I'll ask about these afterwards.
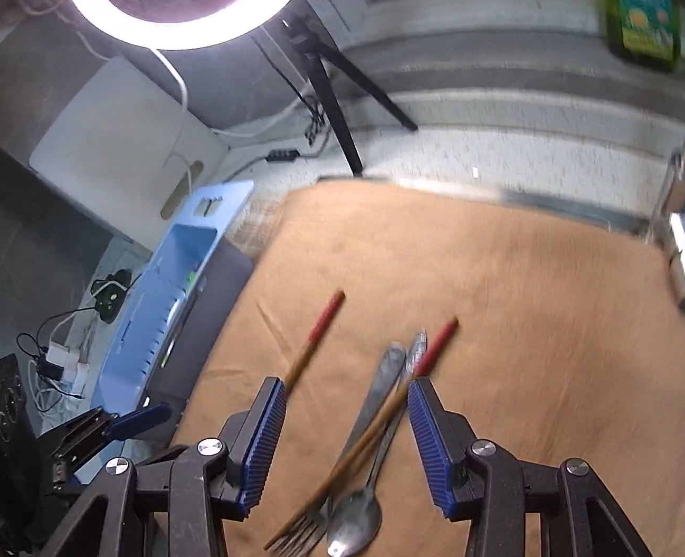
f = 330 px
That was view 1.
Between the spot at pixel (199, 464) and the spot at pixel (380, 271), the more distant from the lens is the spot at pixel (380, 271).
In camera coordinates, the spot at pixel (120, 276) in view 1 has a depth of 64 cm.
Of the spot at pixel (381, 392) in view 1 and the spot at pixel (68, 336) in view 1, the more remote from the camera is the spot at pixel (68, 336) in view 1.
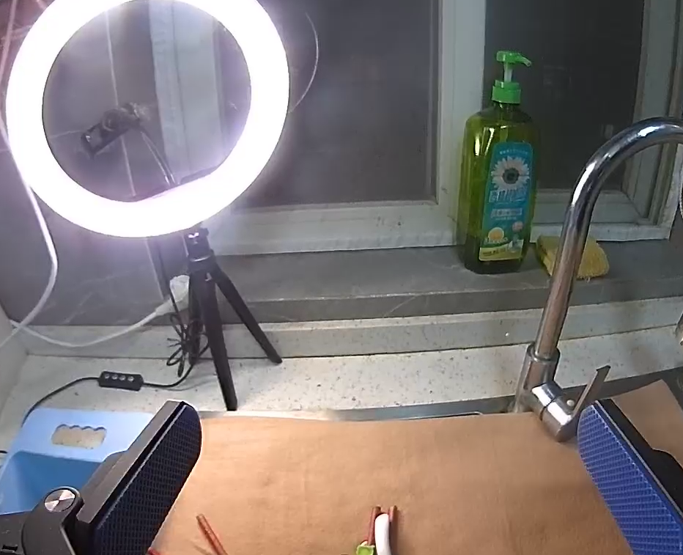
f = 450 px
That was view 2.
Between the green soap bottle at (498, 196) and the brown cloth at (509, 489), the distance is 34 cm.
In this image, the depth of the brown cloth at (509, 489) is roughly 35 cm.
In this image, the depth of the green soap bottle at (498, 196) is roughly 52 cm.
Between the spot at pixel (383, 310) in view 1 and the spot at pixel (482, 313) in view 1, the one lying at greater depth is the spot at pixel (383, 310) in view 1.
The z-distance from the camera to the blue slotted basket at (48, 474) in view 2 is 37 cm.
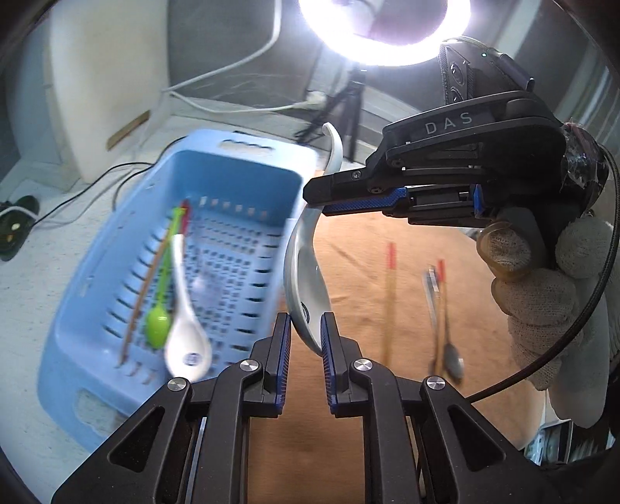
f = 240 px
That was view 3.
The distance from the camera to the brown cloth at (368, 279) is 27 cm.
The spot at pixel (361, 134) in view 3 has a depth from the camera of 45 cm.
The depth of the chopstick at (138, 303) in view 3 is 21 cm.
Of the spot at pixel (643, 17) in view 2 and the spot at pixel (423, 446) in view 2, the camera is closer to the spot at pixel (423, 446) in view 2.
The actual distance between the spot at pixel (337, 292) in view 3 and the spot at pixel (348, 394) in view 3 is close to 18 cm.
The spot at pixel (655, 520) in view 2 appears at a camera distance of 6 cm.
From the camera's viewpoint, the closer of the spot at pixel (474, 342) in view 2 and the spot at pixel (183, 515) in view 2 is the spot at pixel (183, 515) in view 2.
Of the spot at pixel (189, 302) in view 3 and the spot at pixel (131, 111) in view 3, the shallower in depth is the spot at pixel (189, 302) in view 3.
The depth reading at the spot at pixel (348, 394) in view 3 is 7 cm.
